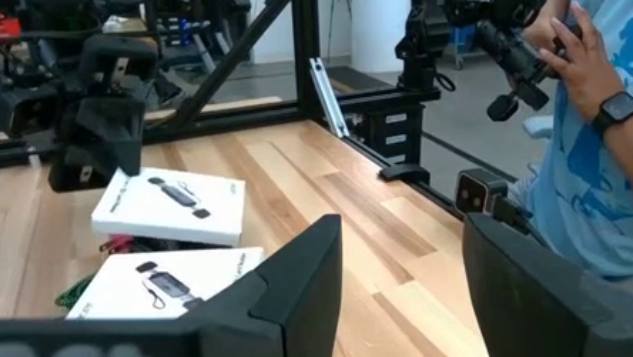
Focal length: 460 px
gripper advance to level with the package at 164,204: 10.1 in
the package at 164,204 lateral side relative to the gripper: left
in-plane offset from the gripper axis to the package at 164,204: 7.1 in to the left / 4.7 in down
